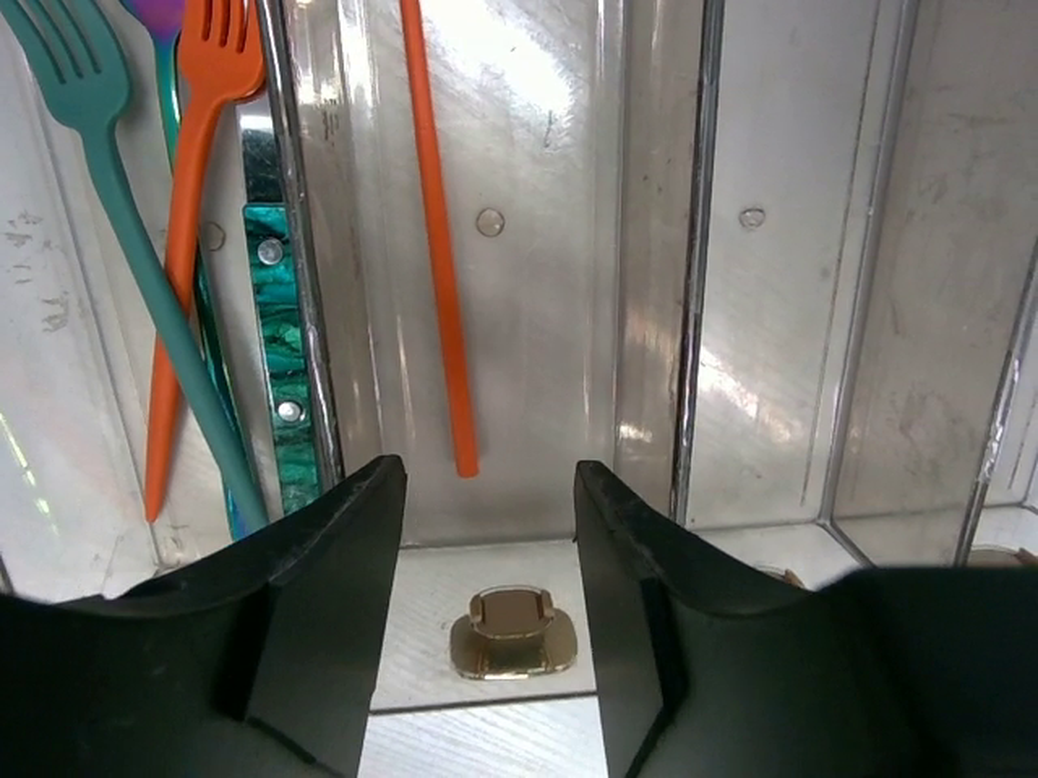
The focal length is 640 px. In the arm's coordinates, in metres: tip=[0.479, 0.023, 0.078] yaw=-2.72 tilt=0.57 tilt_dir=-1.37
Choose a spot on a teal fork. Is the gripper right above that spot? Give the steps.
Teal fork: at (67, 39)
Where the gripper would land: (473, 401)
Gap right in the image ≈ -0.096 m
Gap up in the image ≈ 0.097 m
Image right, in the arm's axes = (cos(yaw), sin(yaw)) = (cos(-2.72), sin(-2.72)) = (-0.912, -0.409)
Image up, in the arm's axes = (-sin(yaw), cos(yaw)) = (0.409, -0.912)
Move = gap right · image right + gap up · image up = -0.096 · (-0.912, -0.409) + 0.097 · (0.409, -0.912) = (0.127, -0.049) m
Target = tip + move = (0.479, 0.023) + (0.127, -0.049) = (0.606, -0.026) m
Distance to move = √(0.127² + (-0.049)²) = 0.136 m
Lined up (within 0.02 m)? 0.136 ≥ 0.02, so no
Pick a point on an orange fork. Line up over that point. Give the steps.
Orange fork: at (221, 49)
Where the gripper would land: (473, 401)
Gap right in the image ≈ -0.059 m
Gap up in the image ≈ 0.095 m
Image right, in the arm's axes = (cos(yaw), sin(yaw)) = (cos(-2.72), sin(-2.72)) = (-0.912, -0.409)
Image up, in the arm's axes = (-sin(yaw), cos(yaw)) = (0.409, -0.912)
Move = gap right · image right + gap up · image up = -0.059 · (-0.912, -0.409) + 0.095 · (0.409, -0.912) = (0.093, -0.063) m
Target = tip + move = (0.479, 0.023) + (0.093, -0.063) = (0.572, -0.040) m
Distance to move = √(0.093² + (-0.063)²) = 0.112 m
Lined up already (within 0.02 m)? 0.112 ≥ 0.02, so no
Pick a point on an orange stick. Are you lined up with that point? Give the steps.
Orange stick: at (448, 307)
Where the gripper would land: (473, 401)
Gap right in the image ≈ -0.006 m
Gap up in the image ≈ 0.030 m
Image right, in the arm's axes = (cos(yaw), sin(yaw)) = (cos(-2.72), sin(-2.72)) = (-0.912, -0.409)
Image up, in the arm's axes = (-sin(yaw), cos(yaw)) = (0.409, -0.912)
Move = gap right · image right + gap up · image up = -0.006 · (-0.912, -0.409) + 0.030 · (0.409, -0.912) = (0.018, -0.025) m
Target = tip + move = (0.479, 0.023) + (0.018, -0.025) = (0.497, -0.002) m
Distance to move = √(0.018² + (-0.025)²) = 0.031 m
Lined up (within 0.02 m)? 0.031 ≥ 0.02, so no
